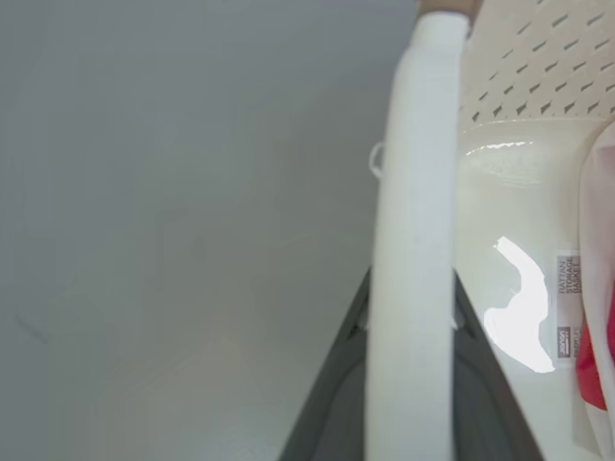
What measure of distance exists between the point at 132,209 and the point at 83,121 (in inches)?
1.99

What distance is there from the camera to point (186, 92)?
23.8 centimetres

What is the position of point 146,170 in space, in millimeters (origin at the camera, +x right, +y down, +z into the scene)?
(-77, -30, 238)

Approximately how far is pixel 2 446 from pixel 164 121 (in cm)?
17.6

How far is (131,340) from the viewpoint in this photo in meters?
0.231

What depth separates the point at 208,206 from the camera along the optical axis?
0.233 metres

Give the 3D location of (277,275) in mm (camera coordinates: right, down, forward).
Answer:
(-14, 22, 228)

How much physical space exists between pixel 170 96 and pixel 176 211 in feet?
0.189

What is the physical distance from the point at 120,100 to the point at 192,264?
89 millimetres

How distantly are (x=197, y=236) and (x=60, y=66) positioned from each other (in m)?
0.110

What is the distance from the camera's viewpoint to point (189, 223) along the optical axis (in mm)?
233

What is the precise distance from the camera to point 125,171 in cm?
23.9

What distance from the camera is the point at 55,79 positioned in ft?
0.808

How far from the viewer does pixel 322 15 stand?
0.235 metres

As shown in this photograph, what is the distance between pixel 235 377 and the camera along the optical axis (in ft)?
0.740

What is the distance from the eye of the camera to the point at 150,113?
0.786ft

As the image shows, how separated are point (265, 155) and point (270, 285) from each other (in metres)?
0.065

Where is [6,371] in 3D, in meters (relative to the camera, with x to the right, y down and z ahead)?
(-0.142, 0.068, 0.234)
